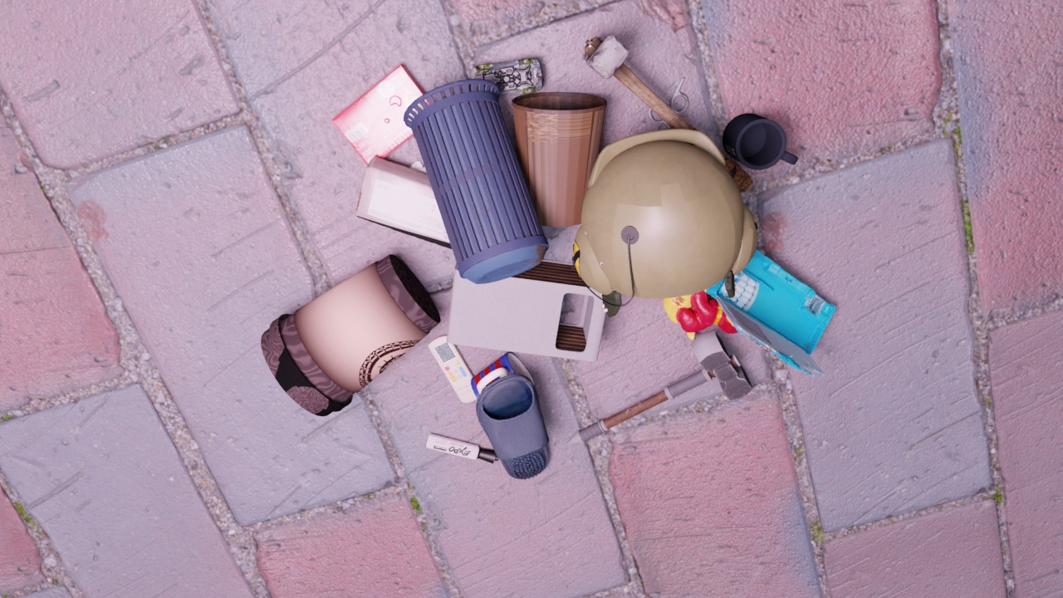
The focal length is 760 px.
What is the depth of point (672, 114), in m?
1.054
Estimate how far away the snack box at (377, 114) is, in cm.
111.5
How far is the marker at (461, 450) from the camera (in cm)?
130.3
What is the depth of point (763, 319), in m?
1.111
